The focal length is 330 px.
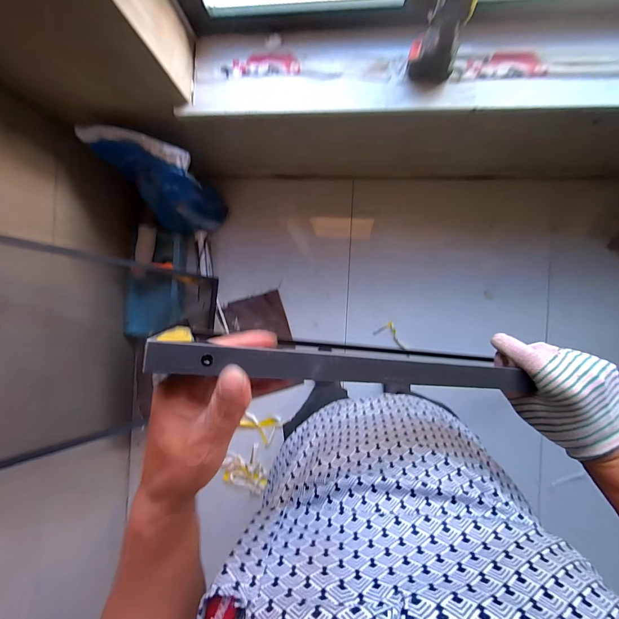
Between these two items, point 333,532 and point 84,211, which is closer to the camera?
point 333,532

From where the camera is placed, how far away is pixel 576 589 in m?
0.203

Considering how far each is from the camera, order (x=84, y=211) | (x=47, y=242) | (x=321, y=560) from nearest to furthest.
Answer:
(x=321, y=560)
(x=47, y=242)
(x=84, y=211)

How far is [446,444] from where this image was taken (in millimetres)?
368

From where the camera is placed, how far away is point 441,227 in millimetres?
1334

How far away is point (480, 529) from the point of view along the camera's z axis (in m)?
0.245

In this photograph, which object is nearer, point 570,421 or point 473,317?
point 570,421

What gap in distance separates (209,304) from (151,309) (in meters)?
0.232

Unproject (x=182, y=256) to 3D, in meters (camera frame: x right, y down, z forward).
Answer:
(-0.541, -0.224, 1.413)

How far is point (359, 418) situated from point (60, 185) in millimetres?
1194

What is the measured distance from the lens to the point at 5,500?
87.0 centimetres

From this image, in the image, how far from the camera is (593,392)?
308 mm

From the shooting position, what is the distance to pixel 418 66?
81.8 cm

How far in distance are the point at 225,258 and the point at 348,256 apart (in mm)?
522

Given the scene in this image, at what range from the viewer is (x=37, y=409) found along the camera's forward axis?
974mm

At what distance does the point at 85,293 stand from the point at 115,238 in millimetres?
290

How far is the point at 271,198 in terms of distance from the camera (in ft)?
4.656

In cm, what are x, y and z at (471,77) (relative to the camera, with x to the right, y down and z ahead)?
(41.1, -59.1, 84.5)

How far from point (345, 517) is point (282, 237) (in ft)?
4.141

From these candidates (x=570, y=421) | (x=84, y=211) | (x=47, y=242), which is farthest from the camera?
(x=84, y=211)

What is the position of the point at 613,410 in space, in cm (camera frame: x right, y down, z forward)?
(29.4, 9.7, 32.0)

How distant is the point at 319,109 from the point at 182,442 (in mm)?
933

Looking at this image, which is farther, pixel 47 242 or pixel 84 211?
pixel 84 211
